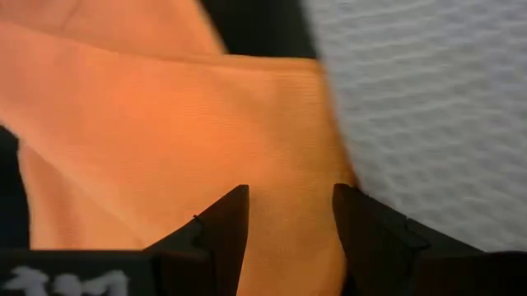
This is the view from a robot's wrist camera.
1. When adding a border on one side to centre the cloth at 425,57, which side is left without a border, left or right?
left
2. Is the strip of image to the left of the orange towel at 152,123 narrower than the strip to its right?
yes
